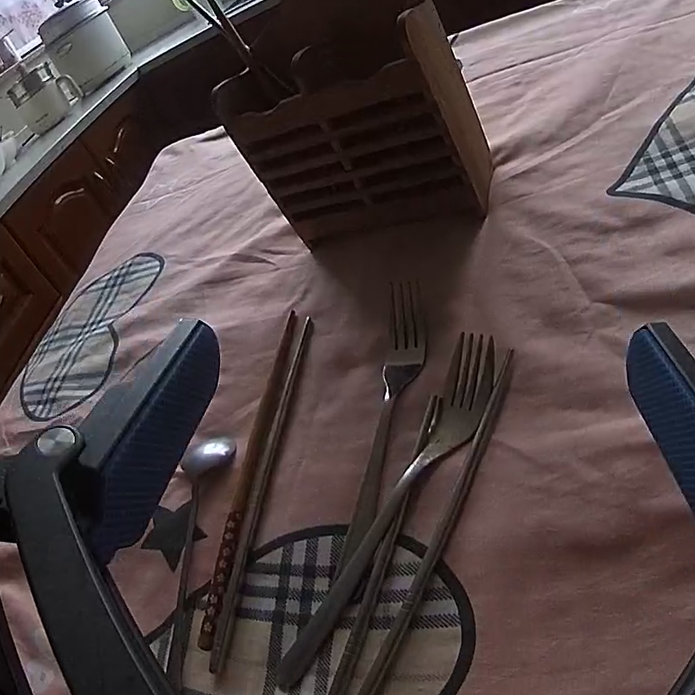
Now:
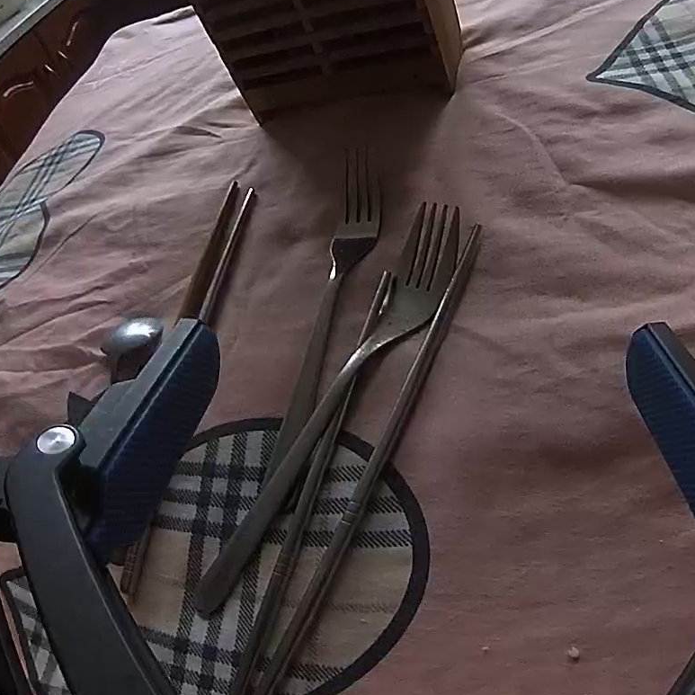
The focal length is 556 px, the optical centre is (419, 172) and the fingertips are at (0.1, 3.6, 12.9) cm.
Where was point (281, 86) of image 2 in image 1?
[327, 217]
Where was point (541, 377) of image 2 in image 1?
[567, 482]
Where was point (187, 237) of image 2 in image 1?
[252, 363]
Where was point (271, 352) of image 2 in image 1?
[336, 469]
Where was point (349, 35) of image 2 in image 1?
[385, 171]
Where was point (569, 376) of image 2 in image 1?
[591, 480]
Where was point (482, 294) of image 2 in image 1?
[516, 411]
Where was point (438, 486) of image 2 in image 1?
[481, 577]
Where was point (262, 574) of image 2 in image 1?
[335, 654]
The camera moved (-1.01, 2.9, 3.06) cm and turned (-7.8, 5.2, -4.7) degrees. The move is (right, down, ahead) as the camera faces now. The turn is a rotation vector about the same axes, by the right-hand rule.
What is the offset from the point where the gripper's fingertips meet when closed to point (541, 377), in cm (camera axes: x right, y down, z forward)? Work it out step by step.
Match in image 1: (567, 482)
Lens distortion: too large to triangulate
Depth by eye ≈ 17.7 cm
Right of the camera ≈ 4.2 cm
Down from the camera ≈ 7.0 cm
From the fingertips = (right, down, depth) - fingertips = (4.2, 7.0, 17.7) - (0.1, 3.6, 12.9) = (4.1, 3.4, 4.8) cm
Is that point where the fingertips would close? no
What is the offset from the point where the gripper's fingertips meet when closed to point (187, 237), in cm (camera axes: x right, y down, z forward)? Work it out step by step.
Match in image 1: (252, 363)
Lens distortion: too large to triangulate
Depth by eye ≈ 29.6 cm
Right of the camera ≈ -13.2 cm
Down from the camera ≈ 3.7 cm
From the fingertips = (right, down, depth) - fingertips = (-13.2, 3.7, 29.6) - (0.1, 3.6, 12.9) = (-13.3, 0.1, 16.7) cm
Is that point where the fingertips would close? no
